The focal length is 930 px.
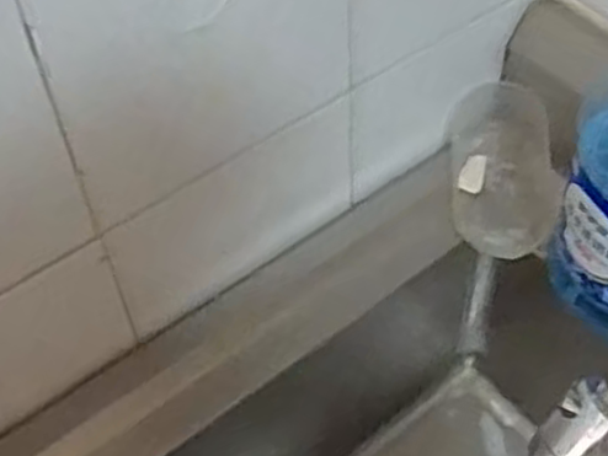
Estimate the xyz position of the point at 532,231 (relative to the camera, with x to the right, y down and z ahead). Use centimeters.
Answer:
(18.0, 0.3, 72.4)

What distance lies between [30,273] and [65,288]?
1.26 inches

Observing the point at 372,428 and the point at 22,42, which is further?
the point at 372,428

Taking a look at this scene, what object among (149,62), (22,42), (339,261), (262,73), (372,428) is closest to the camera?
(22,42)

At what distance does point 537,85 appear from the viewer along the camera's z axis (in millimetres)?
764

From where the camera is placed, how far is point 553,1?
0.720 m

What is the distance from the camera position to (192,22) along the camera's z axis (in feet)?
1.715

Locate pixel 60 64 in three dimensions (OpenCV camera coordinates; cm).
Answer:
(-12.3, -8.4, 48.7)

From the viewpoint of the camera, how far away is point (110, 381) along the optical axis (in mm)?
653

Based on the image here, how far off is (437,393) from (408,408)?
0.035m

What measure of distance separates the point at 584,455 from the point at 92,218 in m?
0.316

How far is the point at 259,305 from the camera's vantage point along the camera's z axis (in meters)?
0.685

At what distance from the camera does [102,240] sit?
58.9cm

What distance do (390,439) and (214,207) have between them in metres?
0.336

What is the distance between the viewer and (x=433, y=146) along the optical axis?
0.765 meters

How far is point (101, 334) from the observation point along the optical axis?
2.122ft

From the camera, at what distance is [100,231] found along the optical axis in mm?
583

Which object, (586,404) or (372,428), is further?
(372,428)

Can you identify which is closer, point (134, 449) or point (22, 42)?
point (22, 42)

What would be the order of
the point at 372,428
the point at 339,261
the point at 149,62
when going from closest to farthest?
the point at 149,62
the point at 339,261
the point at 372,428

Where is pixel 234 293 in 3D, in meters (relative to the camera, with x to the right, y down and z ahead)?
(-0.050, 0.047, 0.688)

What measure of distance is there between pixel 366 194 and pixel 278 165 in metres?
0.122

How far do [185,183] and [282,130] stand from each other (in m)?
0.077
